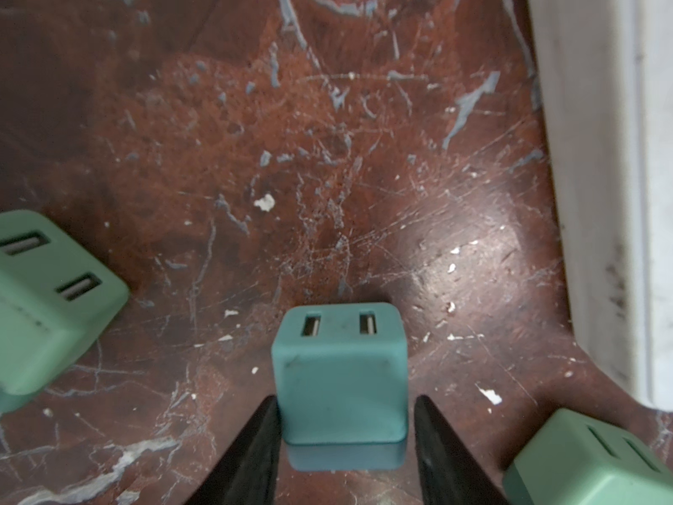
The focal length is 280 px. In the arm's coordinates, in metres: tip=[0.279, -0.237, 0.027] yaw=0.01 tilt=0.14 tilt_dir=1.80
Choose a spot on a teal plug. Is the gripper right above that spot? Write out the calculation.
Teal plug: at (340, 371)
Going straight down, the gripper lands at: (346, 415)
Error right in the image ≈ -0.002 m
Error up in the image ≈ 0.021 m
Image right, in the arm's axes = (cos(yaw), sin(yaw)) = (cos(0.01), sin(0.01)) = (1.000, 0.010)
Image up, in the arm's axes = (-sin(yaw), cos(yaw)) = (-0.010, 1.000)
Move = error right × image right + error up × image up = -0.002 × (1.000, 0.010) + 0.021 × (-0.010, 1.000) = (-0.002, 0.021) m
New position = tip + move = (0.279, -0.237) + (-0.002, 0.021) = (0.277, -0.216) m
Length of the move = √((-0.002)² + 0.021²) = 0.021 m
Lined up (within 0.02 m)? 0.021 ≥ 0.02, so no
